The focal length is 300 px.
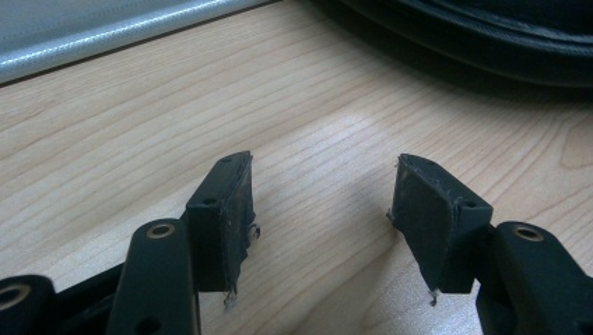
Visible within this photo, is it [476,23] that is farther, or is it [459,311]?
[476,23]

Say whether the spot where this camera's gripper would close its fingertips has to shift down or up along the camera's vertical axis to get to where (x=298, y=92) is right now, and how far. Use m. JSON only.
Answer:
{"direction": "up", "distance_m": 0.043}

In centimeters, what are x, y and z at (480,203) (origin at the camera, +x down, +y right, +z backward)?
(0.8, 4.1, -6.8)

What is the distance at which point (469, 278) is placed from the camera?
0.235 ft

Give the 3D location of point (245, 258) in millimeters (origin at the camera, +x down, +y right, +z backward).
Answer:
(30, -17, -99)

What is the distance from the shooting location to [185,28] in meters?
0.16

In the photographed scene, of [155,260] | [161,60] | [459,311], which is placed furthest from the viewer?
[161,60]

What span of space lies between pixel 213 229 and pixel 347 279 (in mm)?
55

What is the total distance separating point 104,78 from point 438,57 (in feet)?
0.55

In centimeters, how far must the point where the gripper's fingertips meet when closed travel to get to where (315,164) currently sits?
1.4

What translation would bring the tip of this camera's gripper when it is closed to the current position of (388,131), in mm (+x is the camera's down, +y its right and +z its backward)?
(-23, 31, -20)

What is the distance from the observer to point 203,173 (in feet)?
0.39

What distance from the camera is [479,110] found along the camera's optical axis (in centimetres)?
14.3

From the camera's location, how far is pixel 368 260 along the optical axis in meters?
0.11

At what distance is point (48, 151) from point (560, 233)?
202mm

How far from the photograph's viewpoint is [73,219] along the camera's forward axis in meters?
0.11

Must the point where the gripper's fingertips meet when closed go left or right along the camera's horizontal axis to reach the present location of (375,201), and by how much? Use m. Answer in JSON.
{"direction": "right", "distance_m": 0.021}

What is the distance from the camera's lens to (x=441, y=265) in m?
0.07

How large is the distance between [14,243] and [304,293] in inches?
3.88

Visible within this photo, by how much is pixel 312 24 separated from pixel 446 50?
7.2cm

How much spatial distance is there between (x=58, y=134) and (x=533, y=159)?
0.661ft

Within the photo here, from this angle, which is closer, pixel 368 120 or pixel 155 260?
pixel 155 260

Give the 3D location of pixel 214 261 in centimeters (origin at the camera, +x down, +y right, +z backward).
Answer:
(2.2, -1.9, -7.0)

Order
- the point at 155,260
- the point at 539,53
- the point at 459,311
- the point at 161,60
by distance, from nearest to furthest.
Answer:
the point at 155,260, the point at 459,311, the point at 539,53, the point at 161,60

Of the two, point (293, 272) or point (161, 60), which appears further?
point (161, 60)

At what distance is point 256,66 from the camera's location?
0.488 feet

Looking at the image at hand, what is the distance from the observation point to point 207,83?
141 millimetres
